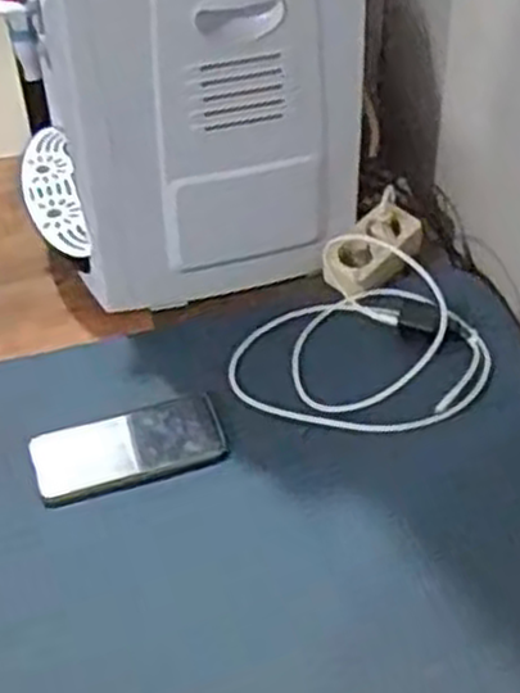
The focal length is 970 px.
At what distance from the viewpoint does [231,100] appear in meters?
0.906

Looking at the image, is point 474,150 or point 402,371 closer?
point 402,371

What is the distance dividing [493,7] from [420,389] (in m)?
0.386

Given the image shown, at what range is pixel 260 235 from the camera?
1010 mm

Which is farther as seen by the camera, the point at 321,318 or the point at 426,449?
the point at 321,318

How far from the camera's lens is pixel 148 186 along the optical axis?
1.147 m

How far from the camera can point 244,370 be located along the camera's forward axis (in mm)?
950

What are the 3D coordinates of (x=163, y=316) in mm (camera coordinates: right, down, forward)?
(-102, -32, 1041)

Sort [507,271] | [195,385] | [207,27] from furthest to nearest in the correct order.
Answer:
[507,271] > [195,385] > [207,27]

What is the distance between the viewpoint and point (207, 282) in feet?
3.390

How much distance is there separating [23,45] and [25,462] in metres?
0.387

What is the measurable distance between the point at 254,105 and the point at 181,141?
7.7 centimetres

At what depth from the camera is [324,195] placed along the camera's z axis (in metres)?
0.993

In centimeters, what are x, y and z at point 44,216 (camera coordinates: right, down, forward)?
(-23.3, -14.2, 106.1)

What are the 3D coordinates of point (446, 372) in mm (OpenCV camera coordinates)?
(173, 24, 903)

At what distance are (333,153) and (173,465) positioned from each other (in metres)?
0.344

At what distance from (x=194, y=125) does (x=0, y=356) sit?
0.300 metres

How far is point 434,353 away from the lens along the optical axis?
35.20 inches

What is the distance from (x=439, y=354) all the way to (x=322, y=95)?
0.886 ft

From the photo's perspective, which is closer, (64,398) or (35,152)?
(64,398)

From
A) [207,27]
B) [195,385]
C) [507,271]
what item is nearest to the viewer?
[207,27]

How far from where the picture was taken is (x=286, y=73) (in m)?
0.898

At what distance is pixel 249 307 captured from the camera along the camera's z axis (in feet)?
3.390
